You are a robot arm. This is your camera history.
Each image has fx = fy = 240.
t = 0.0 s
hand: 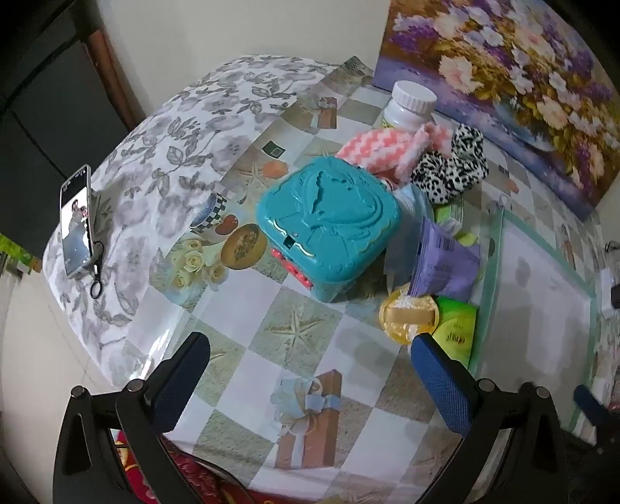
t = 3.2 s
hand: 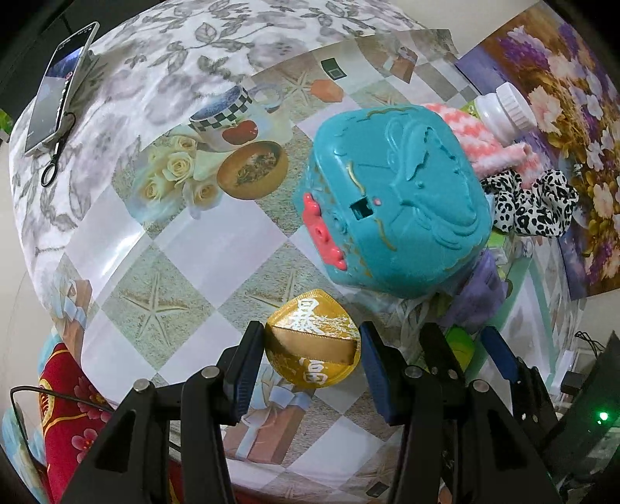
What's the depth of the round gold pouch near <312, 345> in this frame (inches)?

4.4

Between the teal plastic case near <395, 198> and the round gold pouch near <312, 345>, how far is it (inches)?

3.0

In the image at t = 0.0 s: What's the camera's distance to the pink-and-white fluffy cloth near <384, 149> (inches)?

10.4

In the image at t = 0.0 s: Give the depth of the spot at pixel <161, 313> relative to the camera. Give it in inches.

10.5

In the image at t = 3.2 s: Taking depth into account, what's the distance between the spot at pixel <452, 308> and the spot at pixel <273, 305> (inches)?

4.9

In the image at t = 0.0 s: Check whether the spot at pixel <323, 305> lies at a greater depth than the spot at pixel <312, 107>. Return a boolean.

false

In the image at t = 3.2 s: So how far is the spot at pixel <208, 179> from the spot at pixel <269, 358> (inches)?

4.7

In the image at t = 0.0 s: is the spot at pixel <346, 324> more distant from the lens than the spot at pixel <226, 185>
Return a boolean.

false

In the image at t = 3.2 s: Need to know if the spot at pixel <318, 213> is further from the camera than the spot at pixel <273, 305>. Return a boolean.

false

